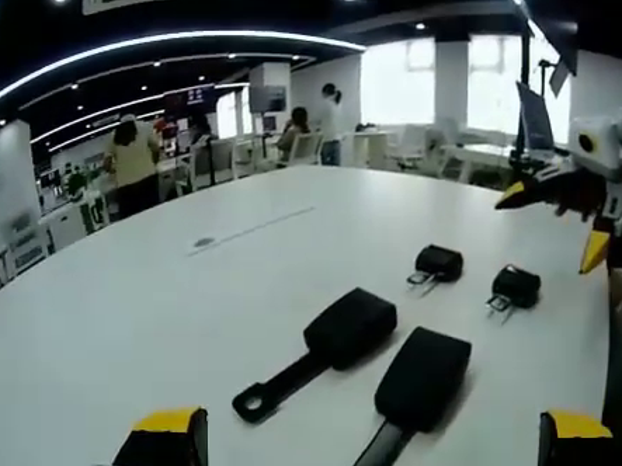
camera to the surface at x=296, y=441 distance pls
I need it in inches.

About 6.8 inches from the camera.

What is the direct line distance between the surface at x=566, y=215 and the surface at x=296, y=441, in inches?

28.3 inches

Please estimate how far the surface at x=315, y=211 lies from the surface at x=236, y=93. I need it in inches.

Close to 242.2 inches.

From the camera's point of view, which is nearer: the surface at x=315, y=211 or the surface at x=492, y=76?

The surface at x=315, y=211 is closest.

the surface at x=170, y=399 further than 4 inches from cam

yes

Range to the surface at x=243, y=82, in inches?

Around 224.4 inches.

